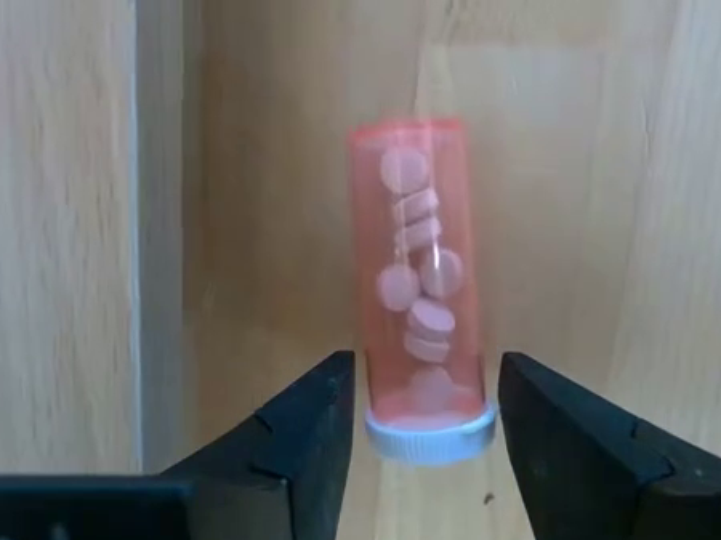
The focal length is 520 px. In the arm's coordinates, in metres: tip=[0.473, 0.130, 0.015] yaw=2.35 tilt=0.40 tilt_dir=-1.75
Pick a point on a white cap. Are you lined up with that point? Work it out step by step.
White cap: at (430, 433)
Going straight down, the gripper lands at: (430, 379)
Offset right in the image ≈ 0.001 m
Offset up in the image ≈ -0.008 m
Image right, in the arm's axes = (cos(yaw), sin(yaw)) = (cos(2.35), sin(2.35)) = (-0.703, 0.711)
Image up, in the arm's axes = (-sin(yaw), cos(yaw)) = (-0.711, -0.703)
Move = offset right × image right + offset up × image up = 0.001 × (-0.703, 0.711) + (-0.008) × (-0.711, -0.703) = (0.005, 0.006) m
Target = tip + move = (0.473, 0.130) + (0.005, 0.006) = (0.478, 0.136) m
Distance to move = √(0.005² + 0.006²) = 0.008 m
Lined up (within 0.02 m)? 0.008 < 0.02, so yes
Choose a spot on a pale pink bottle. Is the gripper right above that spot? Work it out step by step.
Pale pink bottle: at (417, 286)
Going straight down, the gripper lands at: (430, 379)
Offset right in the image ≈ -0.002 m
Offset up in the image ≈ 0.019 m
Image right, in the arm's axes = (cos(yaw), sin(yaw)) = (cos(2.35), sin(2.35)) = (-0.703, 0.711)
Image up, in the arm's axes = (-sin(yaw), cos(yaw)) = (-0.711, -0.703)
Move = offset right × image right + offset up × image up = -0.002 × (-0.703, 0.711) + 0.019 × (-0.711, -0.703) = (-0.012, -0.015) m
Target = tip + move = (0.473, 0.130) + (-0.012, -0.015) = (0.461, 0.115) m
Distance to move = √((-0.012)² + (-0.015)²) = 0.019 m
Lined up (within 0.02 m)? 0.019 < 0.02, so yes
